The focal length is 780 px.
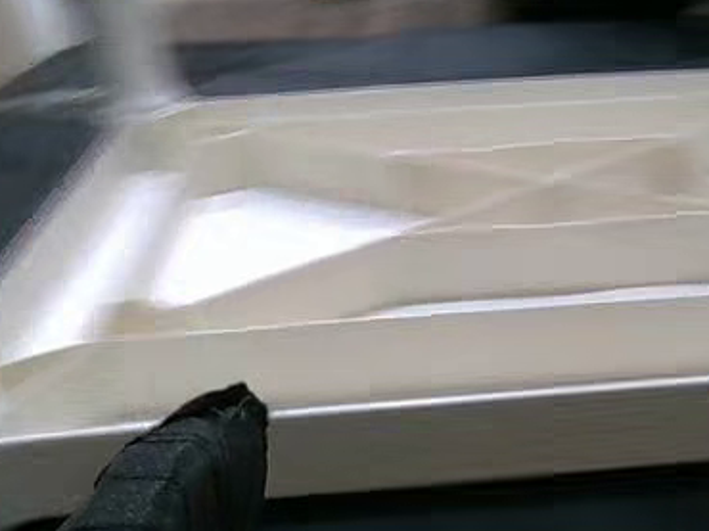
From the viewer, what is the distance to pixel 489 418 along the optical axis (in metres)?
0.19

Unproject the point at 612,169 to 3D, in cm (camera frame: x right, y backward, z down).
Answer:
(11.7, -34.7, -4.4)

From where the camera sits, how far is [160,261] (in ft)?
1.13

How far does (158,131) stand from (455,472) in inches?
11.35

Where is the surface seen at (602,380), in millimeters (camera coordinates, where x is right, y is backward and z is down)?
(66, -199, 31)

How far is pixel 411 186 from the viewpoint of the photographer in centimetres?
36.4

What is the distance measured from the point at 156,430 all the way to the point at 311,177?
1.024 feet

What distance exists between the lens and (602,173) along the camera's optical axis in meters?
0.34

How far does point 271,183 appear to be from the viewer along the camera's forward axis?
1.342ft

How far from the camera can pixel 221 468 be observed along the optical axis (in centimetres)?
8.6

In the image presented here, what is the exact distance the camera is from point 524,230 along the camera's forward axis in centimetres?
27.2

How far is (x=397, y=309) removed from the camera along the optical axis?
0.28 meters

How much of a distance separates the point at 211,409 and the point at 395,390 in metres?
0.11

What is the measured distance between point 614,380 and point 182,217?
0.25 meters

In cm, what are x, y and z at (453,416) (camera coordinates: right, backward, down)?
(2.5, -19.4, 3.9)

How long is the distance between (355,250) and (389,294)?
0.79 inches

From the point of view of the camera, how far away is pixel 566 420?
0.19 metres

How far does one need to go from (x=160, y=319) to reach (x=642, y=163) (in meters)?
0.23
